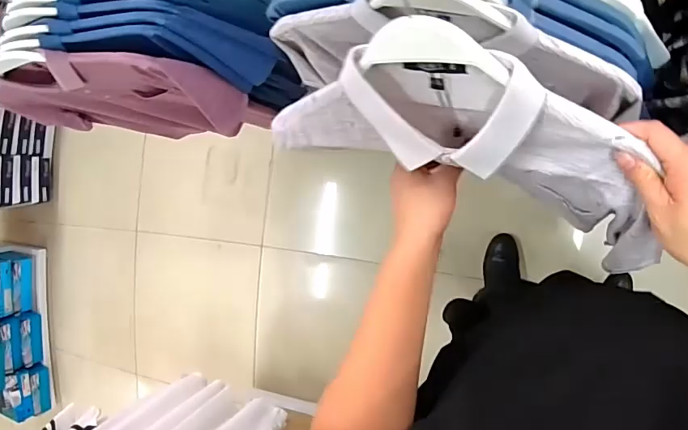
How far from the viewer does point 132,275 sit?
6.388ft

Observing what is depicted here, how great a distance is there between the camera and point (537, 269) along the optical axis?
152.5cm

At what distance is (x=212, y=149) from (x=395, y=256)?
1461 mm

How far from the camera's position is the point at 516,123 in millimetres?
368

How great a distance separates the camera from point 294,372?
1730 mm

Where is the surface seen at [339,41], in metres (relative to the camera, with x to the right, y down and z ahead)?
(-0.014, -0.211, 0.579)

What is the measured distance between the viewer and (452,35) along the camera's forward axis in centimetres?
35.8

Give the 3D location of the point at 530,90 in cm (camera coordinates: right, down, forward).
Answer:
(13.3, -9.9, 35.0)

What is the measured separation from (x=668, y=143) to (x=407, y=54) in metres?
0.213

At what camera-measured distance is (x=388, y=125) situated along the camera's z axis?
0.443 metres

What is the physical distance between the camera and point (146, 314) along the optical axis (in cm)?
193.7

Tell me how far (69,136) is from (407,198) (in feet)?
7.075

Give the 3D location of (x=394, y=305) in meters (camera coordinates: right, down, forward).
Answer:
(0.048, 0.085, 0.465)

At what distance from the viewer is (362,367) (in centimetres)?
45.1

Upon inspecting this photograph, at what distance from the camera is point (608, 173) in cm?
37.6

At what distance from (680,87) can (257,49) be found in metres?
0.639
